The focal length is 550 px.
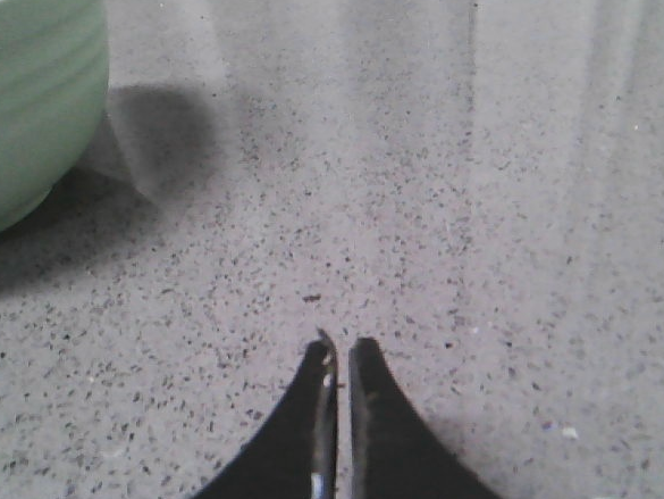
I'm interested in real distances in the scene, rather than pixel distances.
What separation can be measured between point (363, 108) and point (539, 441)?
209 mm

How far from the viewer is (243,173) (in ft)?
0.881

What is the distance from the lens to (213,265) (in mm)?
217

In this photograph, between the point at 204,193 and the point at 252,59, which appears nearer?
the point at 204,193

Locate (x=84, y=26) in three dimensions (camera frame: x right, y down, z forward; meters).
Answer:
(-0.096, -0.086, 0.215)

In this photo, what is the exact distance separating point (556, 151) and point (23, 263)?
23.5cm

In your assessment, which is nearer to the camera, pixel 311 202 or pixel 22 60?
pixel 22 60

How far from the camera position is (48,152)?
218 mm

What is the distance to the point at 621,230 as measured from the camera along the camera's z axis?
0.204 metres

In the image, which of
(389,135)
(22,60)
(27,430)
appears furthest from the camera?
(389,135)

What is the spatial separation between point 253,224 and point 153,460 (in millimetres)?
105

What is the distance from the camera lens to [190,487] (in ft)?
0.487

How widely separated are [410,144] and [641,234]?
4.34 inches

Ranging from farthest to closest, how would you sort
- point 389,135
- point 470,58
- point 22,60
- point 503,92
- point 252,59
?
1. point 252,59
2. point 470,58
3. point 503,92
4. point 389,135
5. point 22,60

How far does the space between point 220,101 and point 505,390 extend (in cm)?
25.1

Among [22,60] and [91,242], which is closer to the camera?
[22,60]

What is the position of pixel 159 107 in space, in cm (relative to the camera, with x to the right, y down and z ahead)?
(-10.7, -8.8, 34.3)

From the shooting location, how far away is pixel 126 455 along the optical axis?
0.517 ft

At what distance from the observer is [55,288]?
217mm

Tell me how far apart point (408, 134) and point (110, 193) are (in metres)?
0.148

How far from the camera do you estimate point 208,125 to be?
12.39 inches

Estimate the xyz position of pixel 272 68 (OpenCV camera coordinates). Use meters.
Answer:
(-0.040, -0.122, 0.373)

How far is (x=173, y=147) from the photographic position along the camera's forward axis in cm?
29.8
